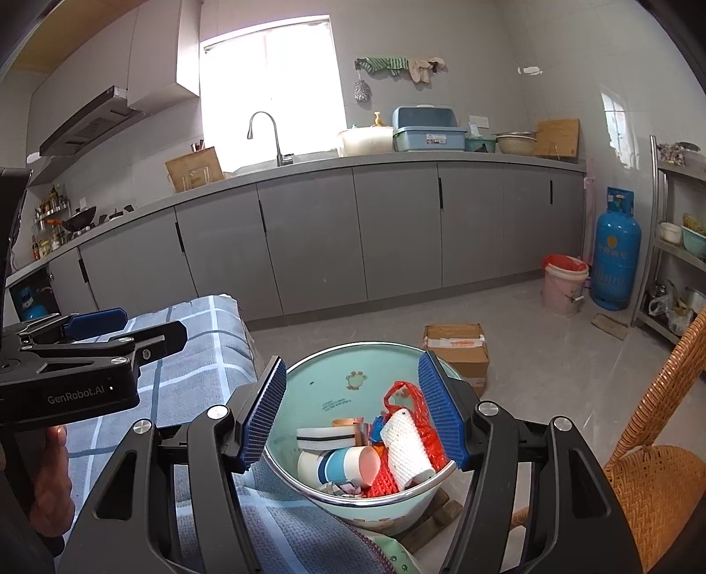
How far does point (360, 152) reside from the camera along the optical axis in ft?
3.592

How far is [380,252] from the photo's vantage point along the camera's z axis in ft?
4.157

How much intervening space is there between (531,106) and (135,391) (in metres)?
2.612

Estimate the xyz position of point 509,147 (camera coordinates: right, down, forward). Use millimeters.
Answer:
(922, -818, 1212)

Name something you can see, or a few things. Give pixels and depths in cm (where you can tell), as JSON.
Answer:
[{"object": "white block", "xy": [325, 436], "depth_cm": 27.9}, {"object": "white foam sleeve", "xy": [406, 447], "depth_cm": 24.5}, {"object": "pale green basin", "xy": [344, 371], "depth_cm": 35.3}, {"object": "red net bag", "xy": [397, 393]}, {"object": "wicker chair", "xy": [653, 463]}]

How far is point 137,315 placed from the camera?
1.202m

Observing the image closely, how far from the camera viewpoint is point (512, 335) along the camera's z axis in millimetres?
1038

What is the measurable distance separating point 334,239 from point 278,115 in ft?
3.149

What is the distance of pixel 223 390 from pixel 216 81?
1.916m

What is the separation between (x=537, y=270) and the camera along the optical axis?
1.438 meters

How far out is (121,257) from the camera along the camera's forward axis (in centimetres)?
107.1

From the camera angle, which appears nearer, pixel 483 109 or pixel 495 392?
pixel 495 392

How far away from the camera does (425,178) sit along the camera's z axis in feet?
3.763

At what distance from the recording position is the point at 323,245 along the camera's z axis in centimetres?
121.8

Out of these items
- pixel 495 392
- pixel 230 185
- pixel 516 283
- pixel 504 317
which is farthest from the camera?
pixel 516 283

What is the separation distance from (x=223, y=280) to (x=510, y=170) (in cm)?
157.6

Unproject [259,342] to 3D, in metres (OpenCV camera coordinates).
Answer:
(-0.446, 0.262, 1.287)

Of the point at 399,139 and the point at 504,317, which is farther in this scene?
the point at 399,139
